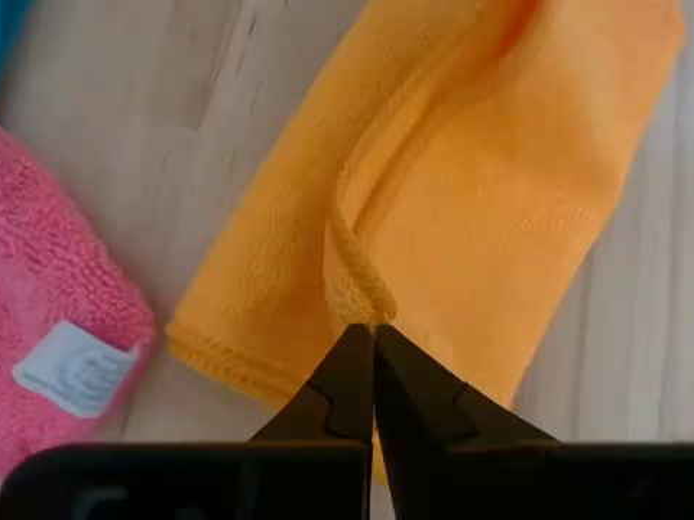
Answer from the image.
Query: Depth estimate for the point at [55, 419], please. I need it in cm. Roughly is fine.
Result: ~14 centimeters
